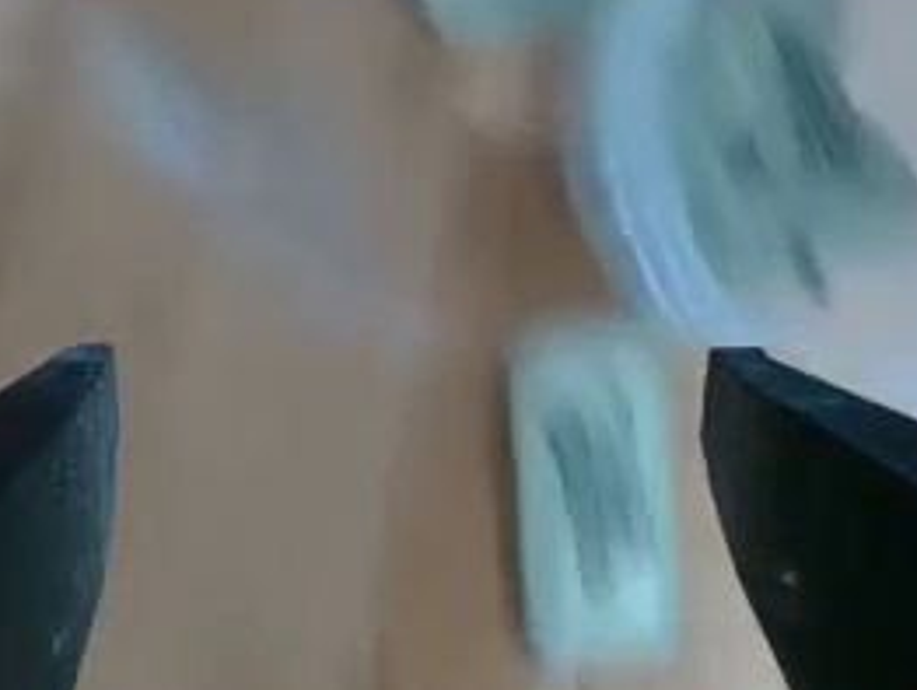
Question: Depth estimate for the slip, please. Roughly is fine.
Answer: That's 22 cm.

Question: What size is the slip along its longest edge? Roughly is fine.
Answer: Around 7 cm, longest side.

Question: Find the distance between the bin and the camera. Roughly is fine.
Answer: Close to 25 cm.

